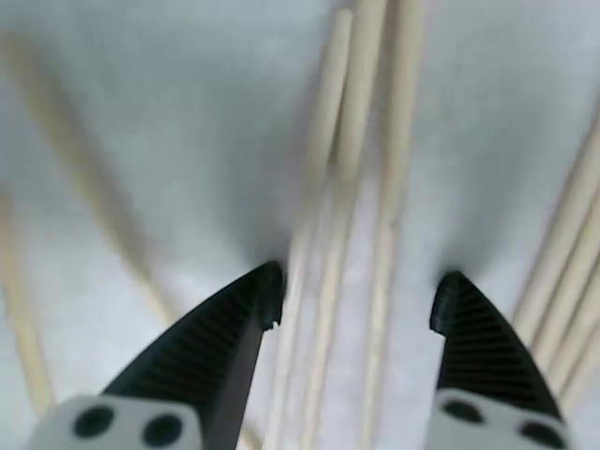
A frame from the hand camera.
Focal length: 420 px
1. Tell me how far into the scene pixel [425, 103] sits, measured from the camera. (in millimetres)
Its depth is about 100 mm.
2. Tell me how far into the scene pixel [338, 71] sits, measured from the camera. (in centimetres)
Maybe 9.6 cm.
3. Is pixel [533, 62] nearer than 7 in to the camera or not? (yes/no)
Yes
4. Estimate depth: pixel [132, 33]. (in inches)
Approximately 3.8 in.
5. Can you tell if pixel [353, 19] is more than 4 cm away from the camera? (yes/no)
Yes
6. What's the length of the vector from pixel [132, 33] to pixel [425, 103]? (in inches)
About 2.7 in.
